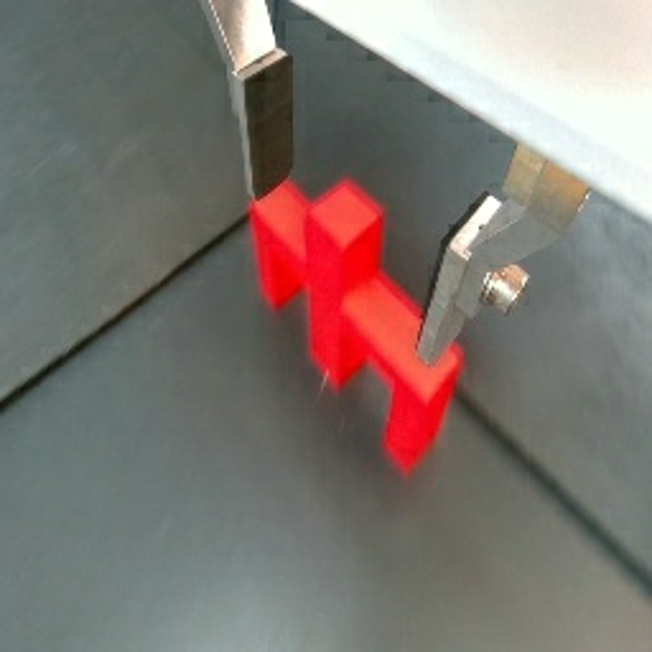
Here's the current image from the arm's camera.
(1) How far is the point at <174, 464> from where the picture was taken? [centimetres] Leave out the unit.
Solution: 25.5
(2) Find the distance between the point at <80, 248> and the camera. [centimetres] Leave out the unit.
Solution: 29.1
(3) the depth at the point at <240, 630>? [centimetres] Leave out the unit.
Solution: 21.0
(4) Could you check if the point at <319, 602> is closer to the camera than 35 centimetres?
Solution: Yes
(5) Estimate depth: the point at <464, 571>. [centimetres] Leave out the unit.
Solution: 22.3
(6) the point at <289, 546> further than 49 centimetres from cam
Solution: No
